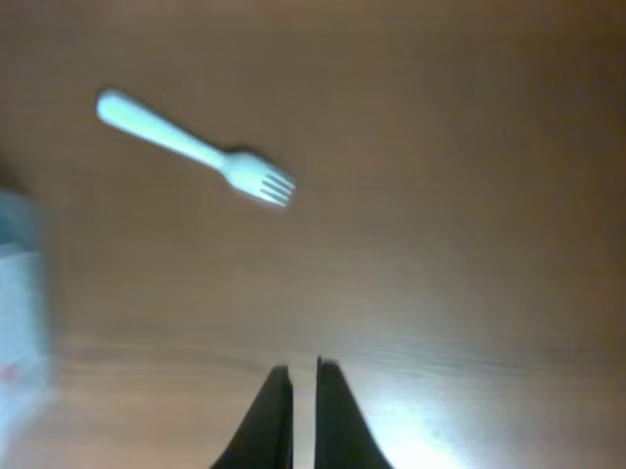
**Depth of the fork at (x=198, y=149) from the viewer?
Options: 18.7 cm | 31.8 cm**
31.8 cm

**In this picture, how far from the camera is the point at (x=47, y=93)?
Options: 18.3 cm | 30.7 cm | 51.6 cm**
30.7 cm

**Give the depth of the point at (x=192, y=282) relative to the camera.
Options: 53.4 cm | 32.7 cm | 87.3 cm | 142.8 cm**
32.7 cm

